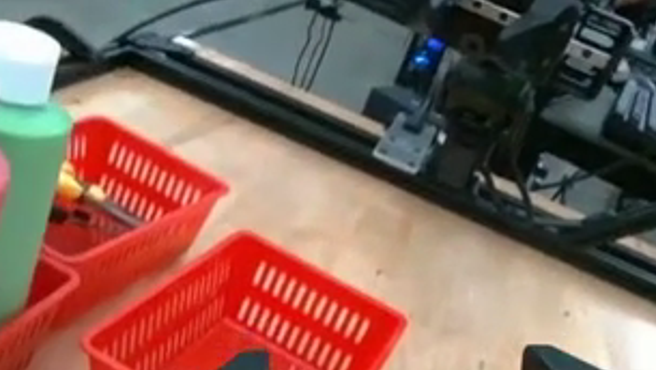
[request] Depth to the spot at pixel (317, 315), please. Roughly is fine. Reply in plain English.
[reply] The depth of the spot at pixel (317, 315) is 0.41 metres.
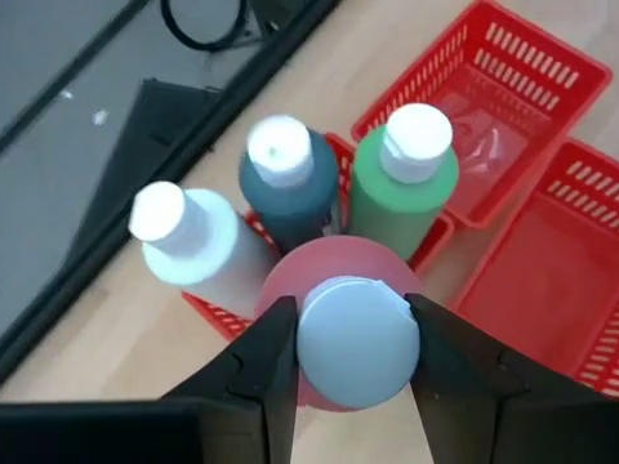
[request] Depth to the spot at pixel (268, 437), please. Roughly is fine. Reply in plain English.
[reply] The depth of the spot at pixel (268, 437) is 0.06 metres.
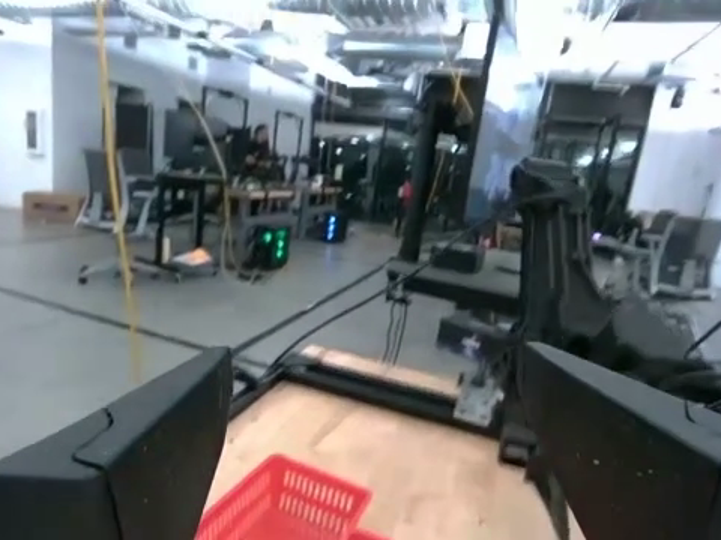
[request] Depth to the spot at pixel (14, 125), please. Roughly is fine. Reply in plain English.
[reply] The depth of the spot at pixel (14, 125) is 5.65 metres.
